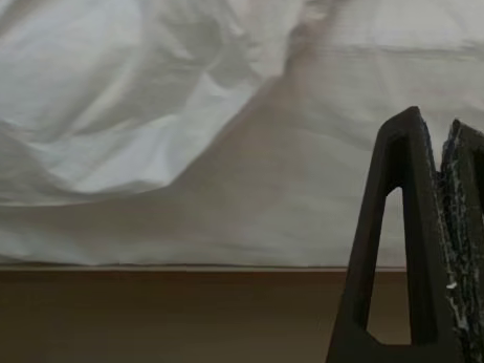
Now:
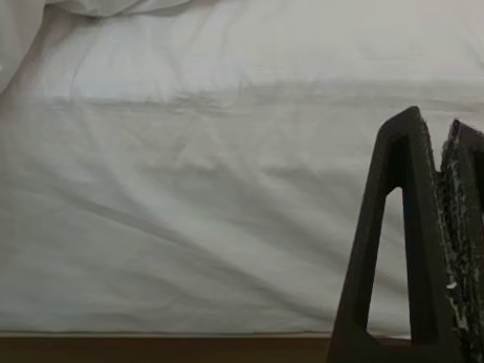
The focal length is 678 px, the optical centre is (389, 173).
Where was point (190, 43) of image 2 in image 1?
[466, 0]
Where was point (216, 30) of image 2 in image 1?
out of view
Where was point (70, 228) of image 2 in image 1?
[343, 166]
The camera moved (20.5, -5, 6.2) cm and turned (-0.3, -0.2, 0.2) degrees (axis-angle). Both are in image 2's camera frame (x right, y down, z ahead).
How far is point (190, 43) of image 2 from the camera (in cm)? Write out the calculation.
Match in image 1: (466, 0)
Lens distortion: small
With the camera's turn undone = (466, 0) rotated by (0.3, 0.2, -0.2) degrees = (468, -4)
Parallax in x = 468 − 190 = 278 px
Pixels from centre = 468 − 389 = 79 px
Depth = (focal length × move right − pixels from centre × move ahead) / parallax = (678 × 20.5 − 79 × 6.2) / 278 = (13899 − 489.8) / 278 = 13409.2 / 278 = 48.2 cm
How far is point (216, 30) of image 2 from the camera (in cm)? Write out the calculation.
Match in image 1: out of view, so can't triangulate
Depth by eye ≈ 48.5 cm
